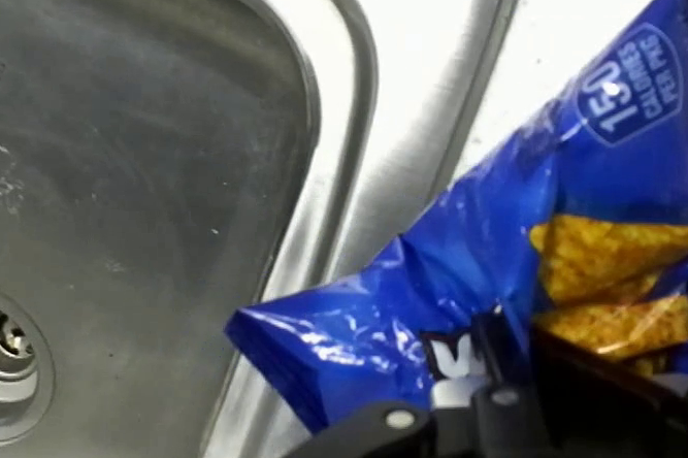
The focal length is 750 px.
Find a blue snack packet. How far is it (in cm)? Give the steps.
Pixel: (566, 236)
Endpoints: (474, 168), (620, 358)
Size in the image = sqrt((620 - 474)**2 + (358 - 168)**2) = 240 px
Physical size ~ 5.0 cm
Distance from the camera = focal length * physical size / size in the image = 750 * 5.0 / 240 = 15.6 cm
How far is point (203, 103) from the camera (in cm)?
39.8
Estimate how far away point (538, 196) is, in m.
0.148
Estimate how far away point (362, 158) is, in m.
0.268
